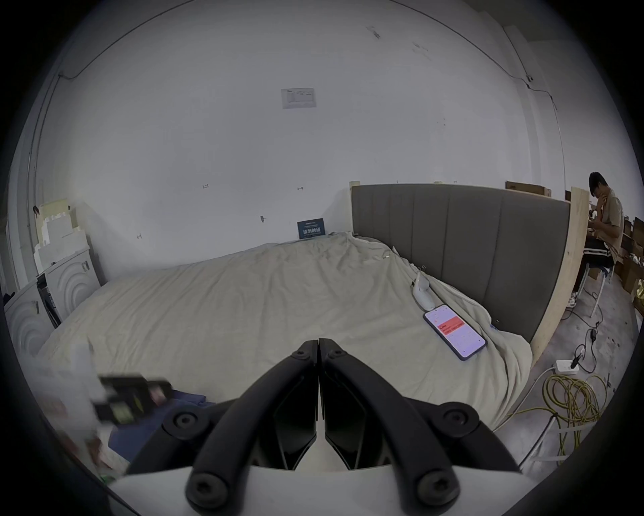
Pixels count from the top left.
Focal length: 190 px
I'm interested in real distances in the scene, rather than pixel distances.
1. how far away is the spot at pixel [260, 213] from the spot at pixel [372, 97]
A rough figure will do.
I'd say 1197 millimeters.
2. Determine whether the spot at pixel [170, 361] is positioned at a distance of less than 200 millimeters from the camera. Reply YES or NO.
NO
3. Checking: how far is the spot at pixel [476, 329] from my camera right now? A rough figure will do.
320 millimeters.
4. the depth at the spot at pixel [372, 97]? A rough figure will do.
Around 1054 millimeters.
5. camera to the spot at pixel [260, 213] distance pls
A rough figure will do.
1168 millimeters from the camera.
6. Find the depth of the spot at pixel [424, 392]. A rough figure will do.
Close to 245 millimeters.
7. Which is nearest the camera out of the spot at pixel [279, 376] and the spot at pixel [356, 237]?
The spot at pixel [279, 376] is in front.
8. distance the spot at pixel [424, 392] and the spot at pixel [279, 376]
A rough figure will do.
The distance is about 321 millimeters.
